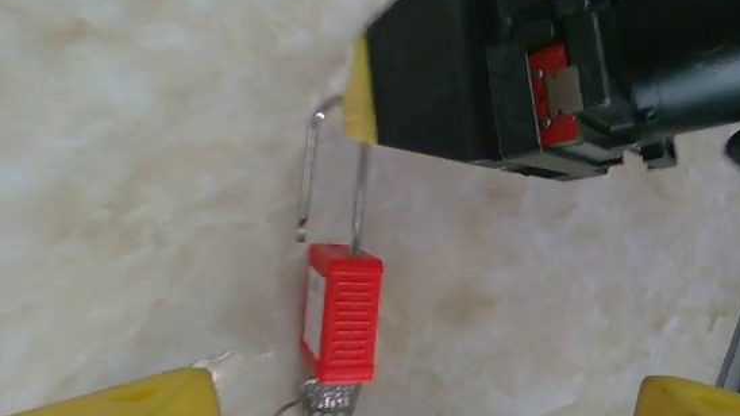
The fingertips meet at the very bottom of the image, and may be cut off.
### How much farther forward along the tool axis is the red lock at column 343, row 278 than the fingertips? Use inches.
3.7

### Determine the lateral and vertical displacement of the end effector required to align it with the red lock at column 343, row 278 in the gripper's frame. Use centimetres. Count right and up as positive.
[-3.0, -3.7]

